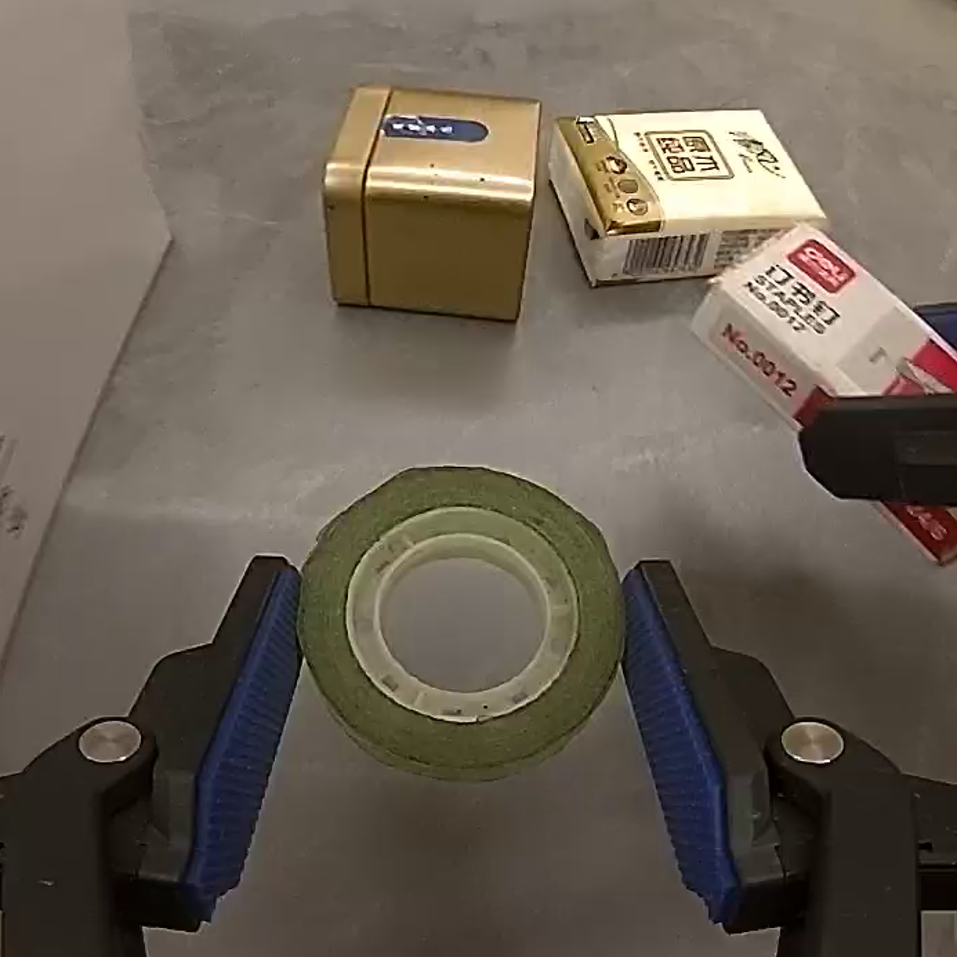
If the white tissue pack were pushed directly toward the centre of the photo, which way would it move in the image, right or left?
Left.
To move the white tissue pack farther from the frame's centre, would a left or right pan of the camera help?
Left.
